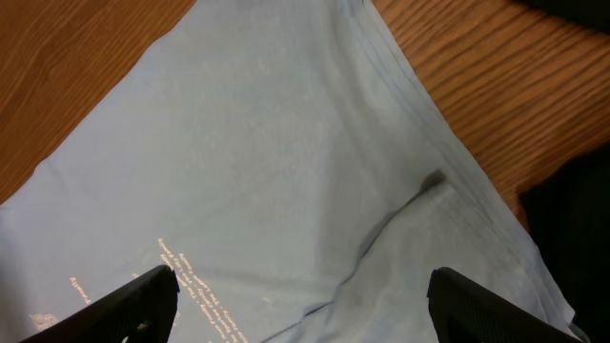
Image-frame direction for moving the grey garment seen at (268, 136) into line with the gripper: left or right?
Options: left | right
right
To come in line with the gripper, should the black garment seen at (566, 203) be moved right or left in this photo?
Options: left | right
left
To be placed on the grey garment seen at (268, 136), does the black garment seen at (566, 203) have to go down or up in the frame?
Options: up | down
up
